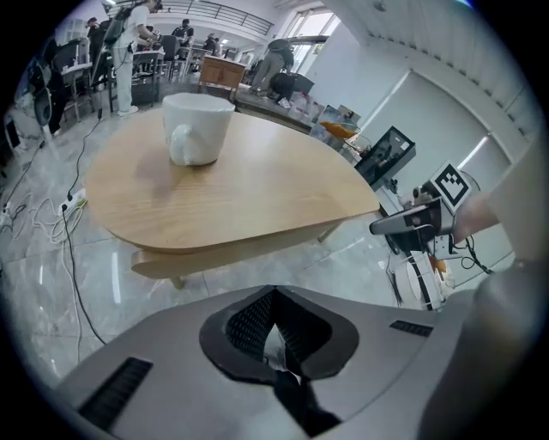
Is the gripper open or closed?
The gripper at the bottom of the view looks open.
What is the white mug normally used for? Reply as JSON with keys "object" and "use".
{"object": "white mug", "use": "drinking beverages"}
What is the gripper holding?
The gripper doesn't appear to be holding anything.
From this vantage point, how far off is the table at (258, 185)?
24.1 cm.
